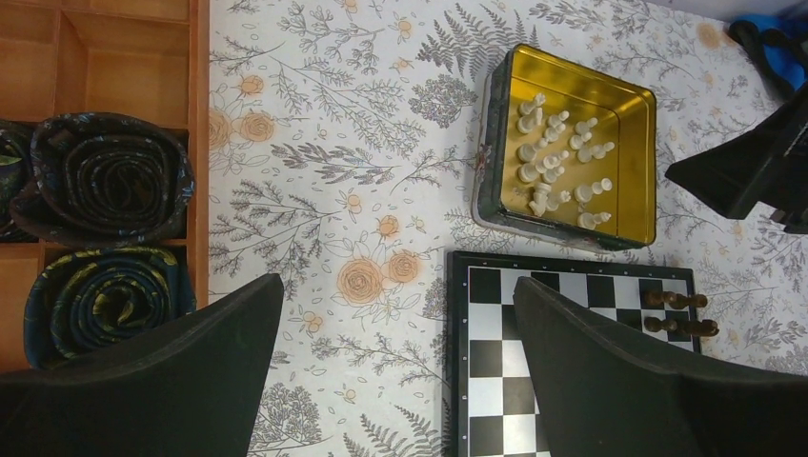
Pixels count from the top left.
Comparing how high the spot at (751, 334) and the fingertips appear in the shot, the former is lower.
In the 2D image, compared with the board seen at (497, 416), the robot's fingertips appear higher.
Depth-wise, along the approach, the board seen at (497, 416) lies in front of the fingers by 0.022 m.
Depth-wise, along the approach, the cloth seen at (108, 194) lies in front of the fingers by 0.118 m.
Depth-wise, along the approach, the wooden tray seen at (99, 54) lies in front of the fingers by 0.234 m.
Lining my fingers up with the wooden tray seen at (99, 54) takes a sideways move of 0.242 m left.
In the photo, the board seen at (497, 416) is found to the right of the gripper.
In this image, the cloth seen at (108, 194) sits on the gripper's left.
